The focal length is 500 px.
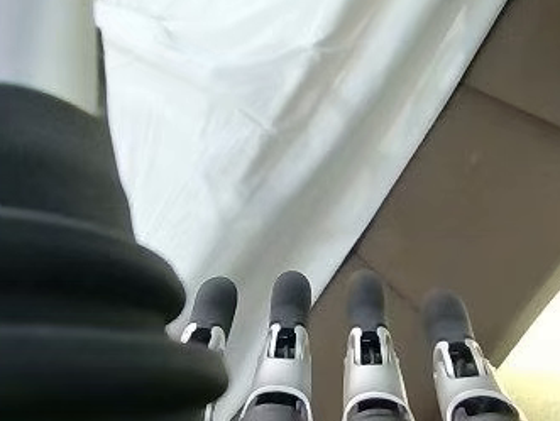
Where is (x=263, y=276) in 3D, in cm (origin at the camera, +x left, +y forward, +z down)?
(1.9, 54.7, 7.4)

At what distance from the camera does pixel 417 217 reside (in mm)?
517

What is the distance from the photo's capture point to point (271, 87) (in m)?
0.466

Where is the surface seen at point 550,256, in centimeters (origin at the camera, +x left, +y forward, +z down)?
(-23.9, 44.4, 4.2)

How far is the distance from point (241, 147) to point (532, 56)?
0.279 meters

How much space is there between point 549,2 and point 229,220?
35.3 cm

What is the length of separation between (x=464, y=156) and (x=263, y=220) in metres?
0.208

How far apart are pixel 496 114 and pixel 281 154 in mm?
207

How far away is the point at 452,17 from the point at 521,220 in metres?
0.197

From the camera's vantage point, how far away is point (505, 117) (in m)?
0.478

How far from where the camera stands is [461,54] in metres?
0.493

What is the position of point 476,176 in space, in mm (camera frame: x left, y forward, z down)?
(-188, 486, -31)

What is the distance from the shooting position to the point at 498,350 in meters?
0.469

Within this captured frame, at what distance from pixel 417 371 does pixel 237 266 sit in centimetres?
21.0

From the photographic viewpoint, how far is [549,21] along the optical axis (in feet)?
1.511

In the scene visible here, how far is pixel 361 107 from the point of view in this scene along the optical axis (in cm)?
48.5

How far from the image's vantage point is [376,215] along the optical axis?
1.792 feet

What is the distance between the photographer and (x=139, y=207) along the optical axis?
575mm
